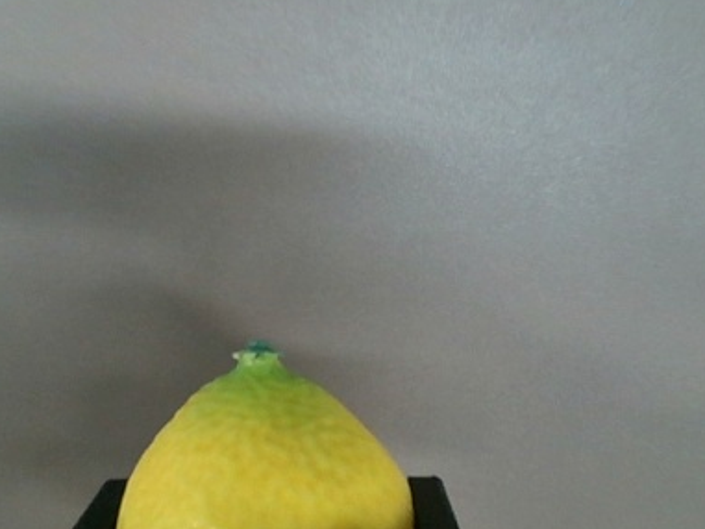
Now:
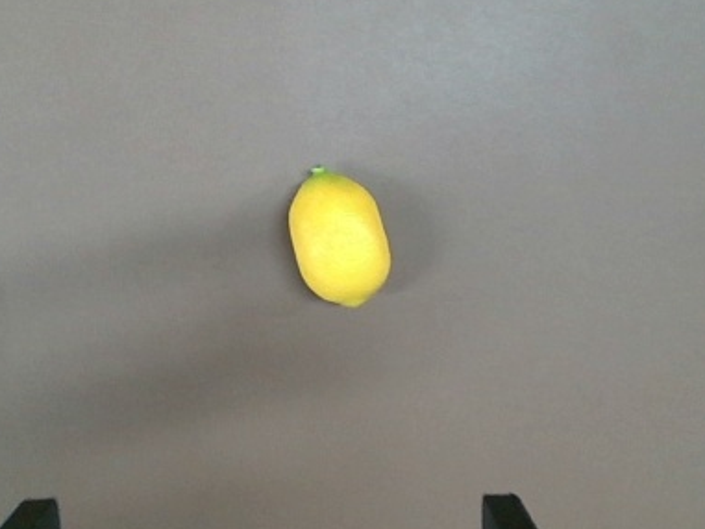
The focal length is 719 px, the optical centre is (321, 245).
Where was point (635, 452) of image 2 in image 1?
out of view
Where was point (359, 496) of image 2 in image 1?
out of view
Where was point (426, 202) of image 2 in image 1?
[496, 453]
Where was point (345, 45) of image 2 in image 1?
[464, 112]
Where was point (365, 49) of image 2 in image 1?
[499, 134]
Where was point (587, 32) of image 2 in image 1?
out of view
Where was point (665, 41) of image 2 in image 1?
out of view
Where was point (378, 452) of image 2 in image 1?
out of view
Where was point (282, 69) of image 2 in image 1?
[326, 110]
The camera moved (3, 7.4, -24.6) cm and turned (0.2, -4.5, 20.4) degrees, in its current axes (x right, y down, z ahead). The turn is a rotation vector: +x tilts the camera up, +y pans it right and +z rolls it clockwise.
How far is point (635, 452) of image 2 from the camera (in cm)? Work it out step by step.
In image 1: out of view, so can't triangulate
Depth ~ 51.5 cm
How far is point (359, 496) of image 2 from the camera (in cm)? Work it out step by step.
In image 1: out of view, so can't triangulate
Depth ~ 52.7 cm
